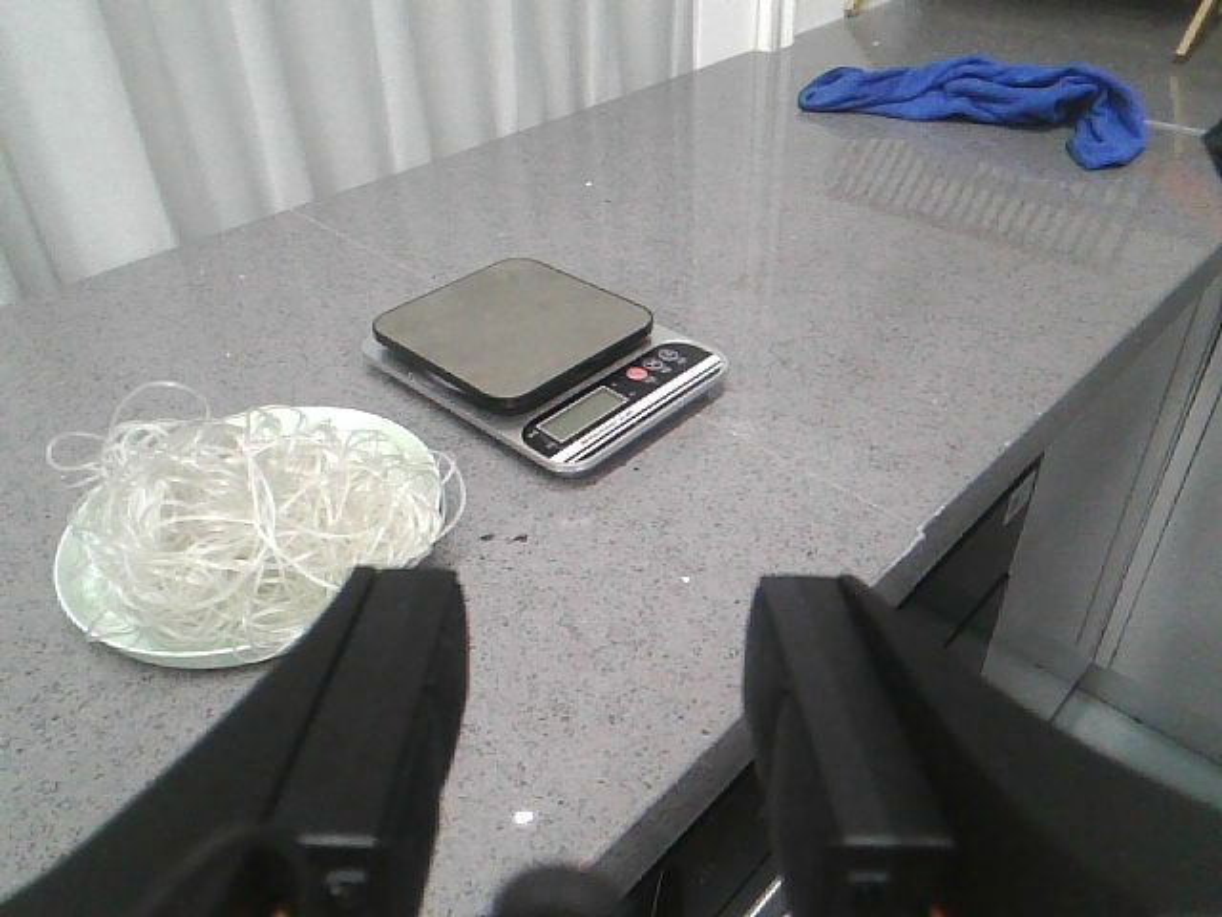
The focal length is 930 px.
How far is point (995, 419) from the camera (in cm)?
54.7
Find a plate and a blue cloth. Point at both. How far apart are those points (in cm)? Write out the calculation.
Plate: pixel (86, 600), depth ≈ 43.6 cm
Blue cloth: pixel (974, 86), depth ≈ 95.6 cm
Gap in the image plane ≈ 73.9 cm
Depth gap = 95.6 - 43.6 = 52.0 cm
Distance = √(gap in the image plane² + depth gap²) = √(73.9² + 52.0²) = 90.4 cm
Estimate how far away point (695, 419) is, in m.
0.558
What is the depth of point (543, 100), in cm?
103.3
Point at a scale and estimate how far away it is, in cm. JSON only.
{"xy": [548, 362], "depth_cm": 55.0}
